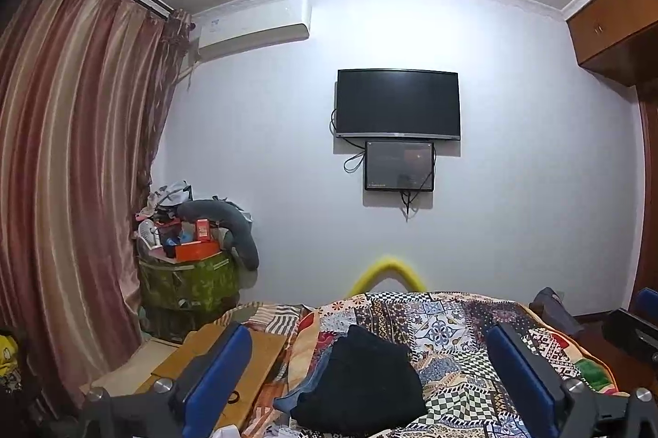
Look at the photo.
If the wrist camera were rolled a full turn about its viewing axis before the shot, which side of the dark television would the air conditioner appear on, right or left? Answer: left
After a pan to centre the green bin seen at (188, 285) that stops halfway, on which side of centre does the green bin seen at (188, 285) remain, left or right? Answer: left
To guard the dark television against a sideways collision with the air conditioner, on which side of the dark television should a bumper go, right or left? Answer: left
